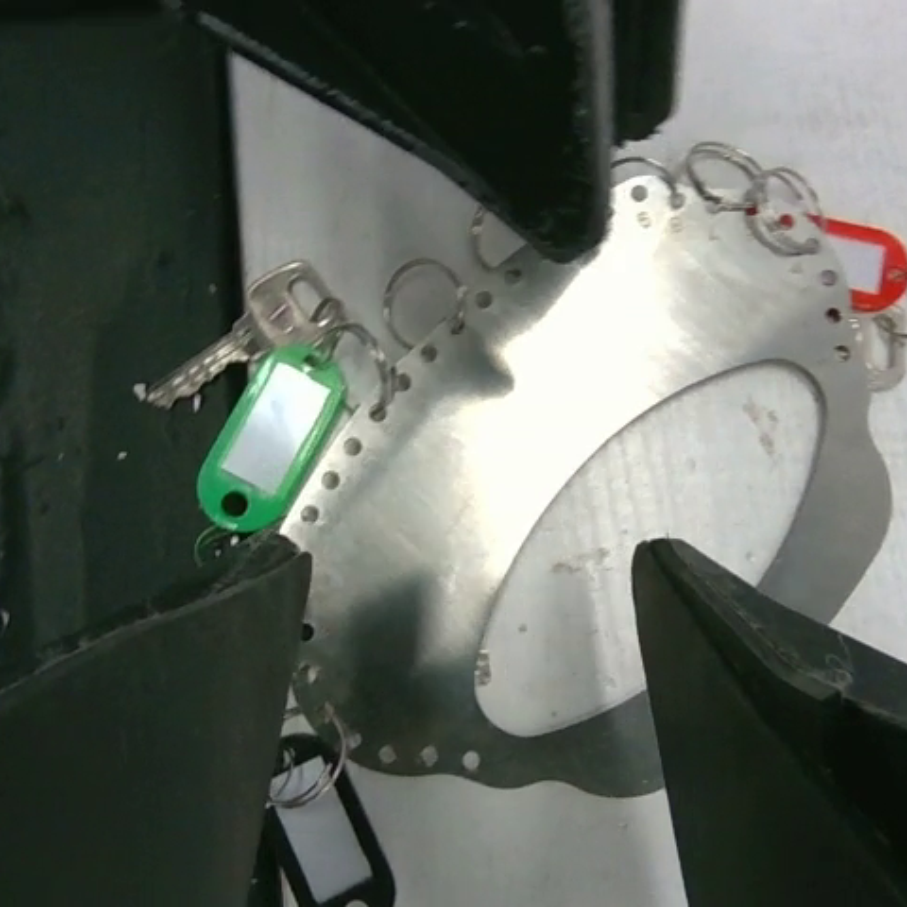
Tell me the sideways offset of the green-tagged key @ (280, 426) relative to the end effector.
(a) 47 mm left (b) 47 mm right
a
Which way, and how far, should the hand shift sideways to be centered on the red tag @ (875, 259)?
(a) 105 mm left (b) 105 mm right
b
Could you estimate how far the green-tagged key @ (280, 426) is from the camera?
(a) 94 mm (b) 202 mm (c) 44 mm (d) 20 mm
b
